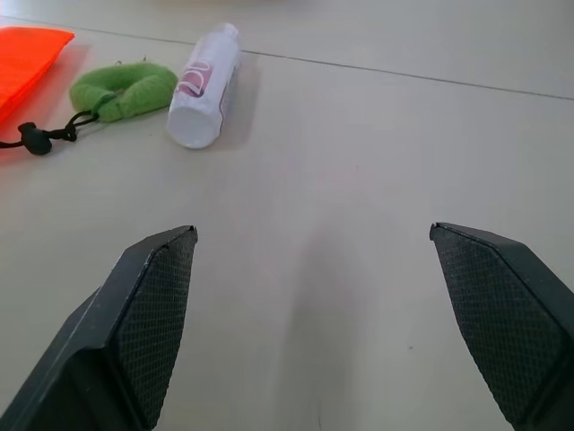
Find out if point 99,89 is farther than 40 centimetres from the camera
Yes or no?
No
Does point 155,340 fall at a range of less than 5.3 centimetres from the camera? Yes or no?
No
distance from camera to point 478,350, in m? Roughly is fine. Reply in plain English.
The z-distance from the camera to point 478,350 is 0.08 metres.
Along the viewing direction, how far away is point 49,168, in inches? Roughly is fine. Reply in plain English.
In camera coordinates, point 49,168 has a depth of 9 inches.
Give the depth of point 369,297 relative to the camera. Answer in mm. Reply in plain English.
The distance between the lens and point 369,297 is 144 millimetres.
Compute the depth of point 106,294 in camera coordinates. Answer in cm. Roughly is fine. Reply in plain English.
Looking through the camera, point 106,294 is about 6 centimetres away.
